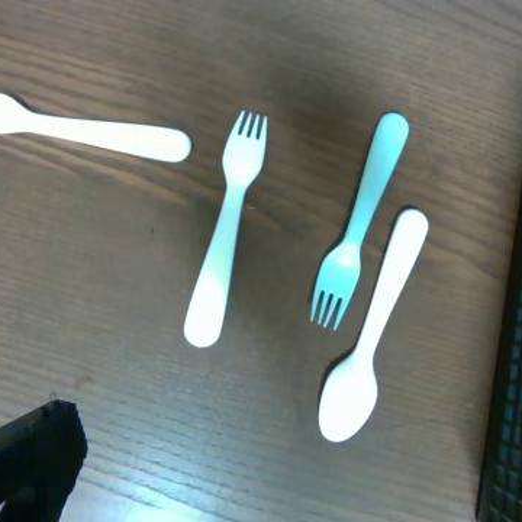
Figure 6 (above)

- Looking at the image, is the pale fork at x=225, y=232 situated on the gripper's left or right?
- Left
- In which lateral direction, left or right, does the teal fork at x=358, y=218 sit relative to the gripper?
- Right
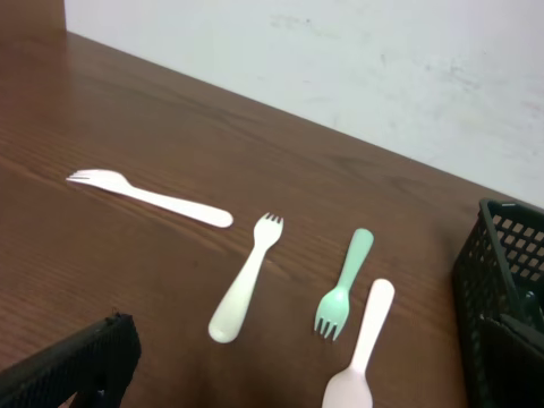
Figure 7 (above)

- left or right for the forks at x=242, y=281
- Left
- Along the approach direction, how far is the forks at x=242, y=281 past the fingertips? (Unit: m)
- 0.18 m
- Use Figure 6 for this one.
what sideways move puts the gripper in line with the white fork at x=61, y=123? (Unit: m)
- Left 0.15 m
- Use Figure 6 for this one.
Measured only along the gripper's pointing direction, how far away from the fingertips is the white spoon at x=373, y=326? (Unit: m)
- 0.19 m
